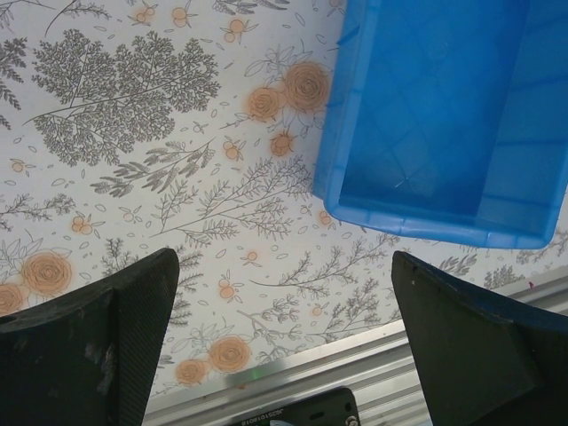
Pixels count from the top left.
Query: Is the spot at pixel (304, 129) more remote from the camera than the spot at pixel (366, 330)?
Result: no
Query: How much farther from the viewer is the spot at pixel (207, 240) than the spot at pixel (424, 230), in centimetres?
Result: 5.7
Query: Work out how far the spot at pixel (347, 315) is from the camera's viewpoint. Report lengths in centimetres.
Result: 36.1
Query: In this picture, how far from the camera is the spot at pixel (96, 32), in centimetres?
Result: 27.7
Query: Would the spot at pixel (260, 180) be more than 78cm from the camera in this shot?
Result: no
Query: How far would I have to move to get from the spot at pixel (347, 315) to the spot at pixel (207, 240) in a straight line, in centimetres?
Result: 16.4
